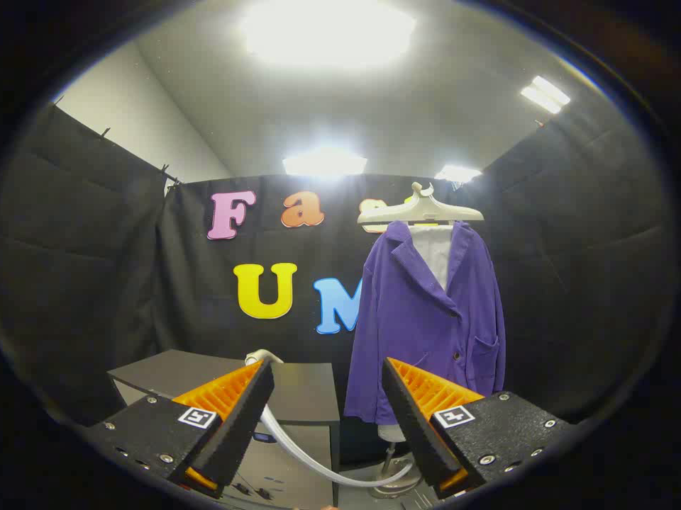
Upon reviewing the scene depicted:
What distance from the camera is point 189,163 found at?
1590 mm

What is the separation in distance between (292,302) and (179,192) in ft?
3.262

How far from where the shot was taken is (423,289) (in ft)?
1.652

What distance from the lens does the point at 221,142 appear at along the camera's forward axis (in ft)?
6.741

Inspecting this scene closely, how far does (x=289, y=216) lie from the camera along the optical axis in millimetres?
1175

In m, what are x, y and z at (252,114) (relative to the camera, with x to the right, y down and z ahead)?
(-0.813, -1.581, 1.738)

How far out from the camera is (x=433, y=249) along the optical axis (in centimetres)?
56.6

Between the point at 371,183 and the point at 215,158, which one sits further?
the point at 215,158

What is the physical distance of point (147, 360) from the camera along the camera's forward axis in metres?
0.410

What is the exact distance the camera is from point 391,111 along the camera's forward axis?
6.226ft

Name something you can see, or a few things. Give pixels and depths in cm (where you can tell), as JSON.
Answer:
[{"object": "grey cabinet", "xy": [299, 393], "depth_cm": 38.2}, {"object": "white hose", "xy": [294, 450]}, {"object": "hanger", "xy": [420, 209]}, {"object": "purple jacket", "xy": [427, 319], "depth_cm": 50.1}]

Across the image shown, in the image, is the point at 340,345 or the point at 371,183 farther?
the point at 371,183

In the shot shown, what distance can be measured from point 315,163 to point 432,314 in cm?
295.5

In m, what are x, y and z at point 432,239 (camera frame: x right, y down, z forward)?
(0.240, -0.047, 0.574)

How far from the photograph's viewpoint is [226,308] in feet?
3.213

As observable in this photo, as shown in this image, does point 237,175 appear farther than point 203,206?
Yes

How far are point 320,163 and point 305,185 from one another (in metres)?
1.987

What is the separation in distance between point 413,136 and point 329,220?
2049mm
